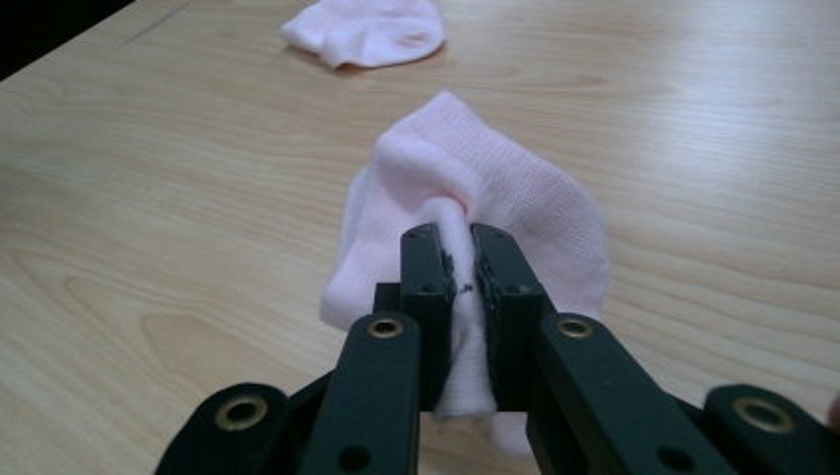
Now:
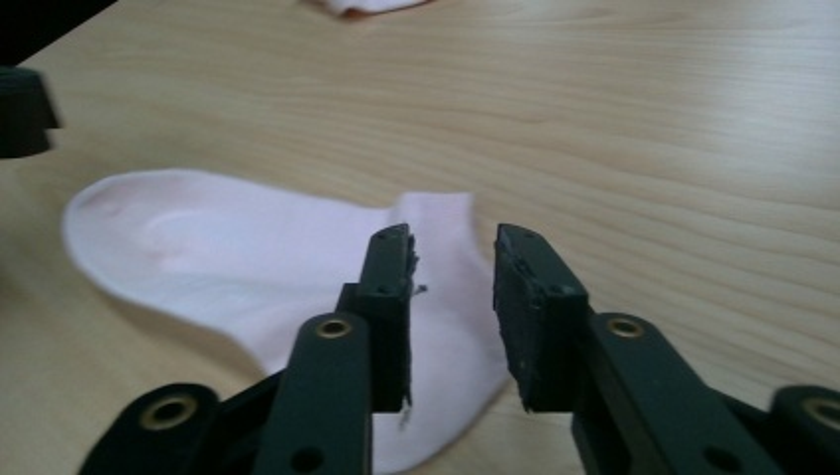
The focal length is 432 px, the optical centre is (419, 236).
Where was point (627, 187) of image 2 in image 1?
[642, 262]
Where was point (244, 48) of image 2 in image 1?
[232, 99]
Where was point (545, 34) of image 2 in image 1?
[542, 100]
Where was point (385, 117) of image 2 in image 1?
hidden
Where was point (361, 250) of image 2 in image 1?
hidden
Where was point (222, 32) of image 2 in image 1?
[205, 79]
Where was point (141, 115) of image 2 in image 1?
[124, 171]
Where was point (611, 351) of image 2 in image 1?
on the gripper
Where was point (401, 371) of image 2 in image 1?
on the gripper
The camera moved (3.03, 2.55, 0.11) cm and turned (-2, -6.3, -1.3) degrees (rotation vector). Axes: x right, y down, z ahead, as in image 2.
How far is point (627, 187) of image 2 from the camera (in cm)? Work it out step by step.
In image 1: (642, 262)
Lens distortion: small
Corrected for the turn = (642, 262) rotated by (2, 6.3, 1.3) degrees = (705, 254)
Shift in x = 705 - 627 = 78 px
Pixels from centre = 705 - 419 = 286 px
Depth = (focal length * move right - pixels from centre * move ahead) / shift = (432 * 3.03 - 286 * 0.11) / 78 = (1308.96 - 31.46) / 78 = 1277.5 / 78 = 16.4 cm
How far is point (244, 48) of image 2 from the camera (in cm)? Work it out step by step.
In image 1: (232, 99)
Lens distortion: small
Corrected for the turn = (232, 99) rotated by (2, 6.3, 1.3) degrees = (287, 84)
Shift in x = 287 - 244 = 43 px
Pixels from centre = 287 - 419 = -132 px
Depth = (focal length * move right - pixels from centre * move ahead) / shift = (432 * 3.03 - (-132) * 0.11) / 43 = (1308.96 - (-14.52)) / 43 = 1323.48 / 43 = 30.8 cm
